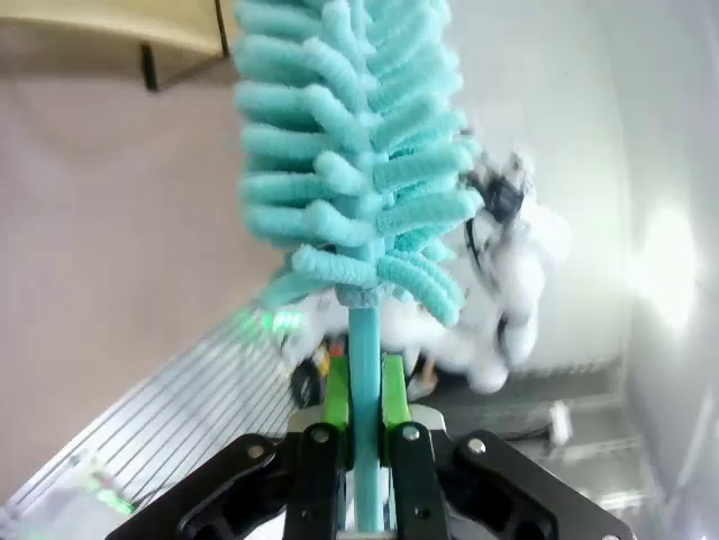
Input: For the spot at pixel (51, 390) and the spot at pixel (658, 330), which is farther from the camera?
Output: the spot at pixel (658, 330)
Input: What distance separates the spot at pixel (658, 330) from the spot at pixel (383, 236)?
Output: 339.4 centimetres
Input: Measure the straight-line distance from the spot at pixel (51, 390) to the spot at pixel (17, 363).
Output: 5.6 centimetres
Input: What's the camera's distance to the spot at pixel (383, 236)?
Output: 11.3 centimetres
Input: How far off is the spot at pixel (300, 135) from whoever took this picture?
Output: 10.7 centimetres
